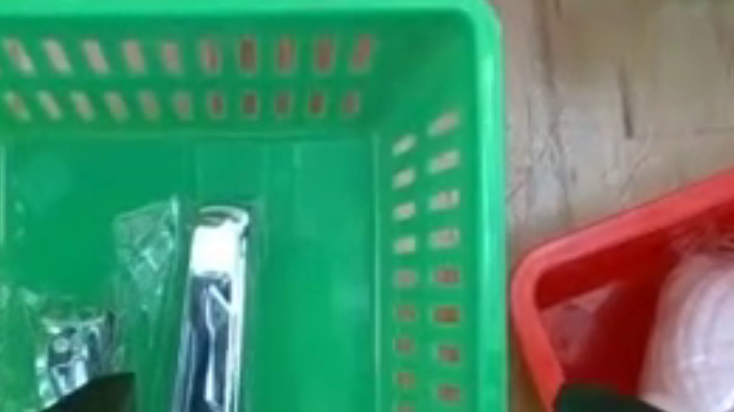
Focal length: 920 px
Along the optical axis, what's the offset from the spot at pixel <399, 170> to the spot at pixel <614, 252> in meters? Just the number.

-0.033

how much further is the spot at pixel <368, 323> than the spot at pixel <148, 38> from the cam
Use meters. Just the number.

0.044

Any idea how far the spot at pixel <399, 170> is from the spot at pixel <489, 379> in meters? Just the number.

0.058

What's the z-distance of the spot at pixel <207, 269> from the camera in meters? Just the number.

0.194

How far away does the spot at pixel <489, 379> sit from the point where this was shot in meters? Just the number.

0.152

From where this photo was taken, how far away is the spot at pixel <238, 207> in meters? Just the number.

0.201

